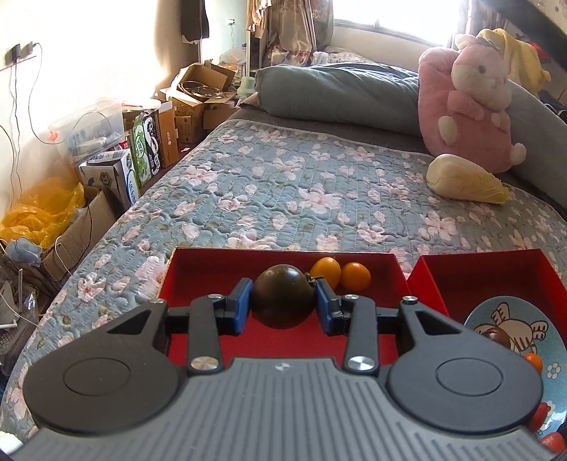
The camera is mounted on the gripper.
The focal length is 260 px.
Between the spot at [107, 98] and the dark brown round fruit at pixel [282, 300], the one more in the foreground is the dark brown round fruit at pixel [282, 300].
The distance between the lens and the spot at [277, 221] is thirty-six centimetres.
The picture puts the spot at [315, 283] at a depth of fourteen centimetres.
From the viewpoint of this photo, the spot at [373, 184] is forty-five centimetres away.
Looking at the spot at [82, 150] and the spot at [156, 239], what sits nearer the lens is the spot at [156, 239].
